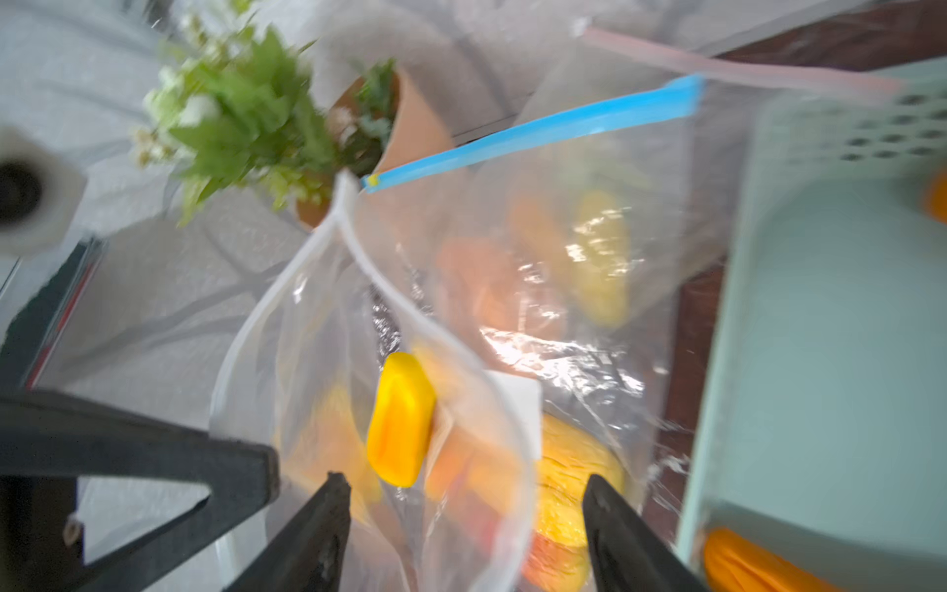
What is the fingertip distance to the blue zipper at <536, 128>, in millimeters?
160
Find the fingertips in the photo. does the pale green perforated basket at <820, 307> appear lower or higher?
higher
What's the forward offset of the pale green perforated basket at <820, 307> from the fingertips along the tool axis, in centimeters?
14.8
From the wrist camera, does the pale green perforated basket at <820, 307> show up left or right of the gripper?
right
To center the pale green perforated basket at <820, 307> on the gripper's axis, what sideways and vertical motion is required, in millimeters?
254 to the right, then 23 down
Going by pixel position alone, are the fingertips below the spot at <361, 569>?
no
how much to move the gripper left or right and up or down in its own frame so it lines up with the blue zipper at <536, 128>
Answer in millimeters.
37 to the right, then 84 up
